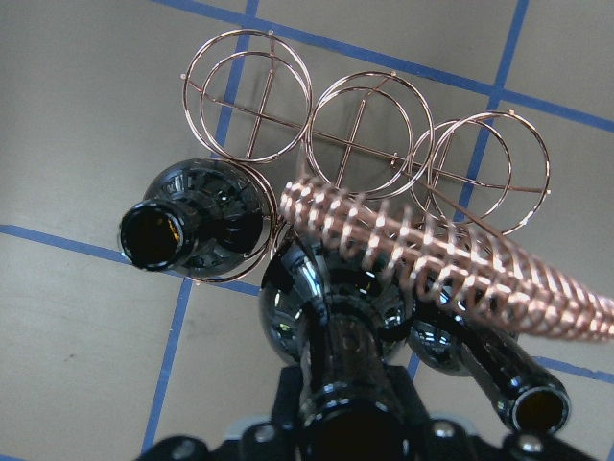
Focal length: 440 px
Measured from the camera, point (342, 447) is 4.3 inches away.
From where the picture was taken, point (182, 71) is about 15.7 inches away.
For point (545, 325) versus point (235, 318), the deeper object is point (235, 318).
